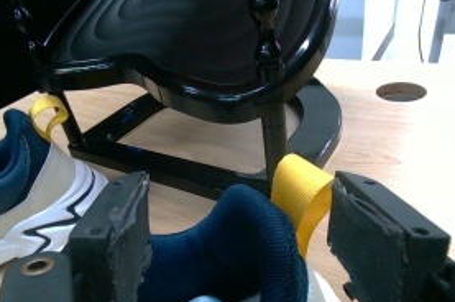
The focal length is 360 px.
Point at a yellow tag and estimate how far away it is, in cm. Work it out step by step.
Pixel: (301, 189)
Edges: (272, 190), (323, 217)
Apparent size = √((323 - 272)² + (217 - 190)²) = 58 px
Real size ≈ 2.1 cm
Distance from the camera = focal length × real size / apparent size = 360 × 2.1 / 58 = 13.0 cm
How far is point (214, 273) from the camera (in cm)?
16.5
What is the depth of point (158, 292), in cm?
16.9
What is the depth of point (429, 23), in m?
1.49
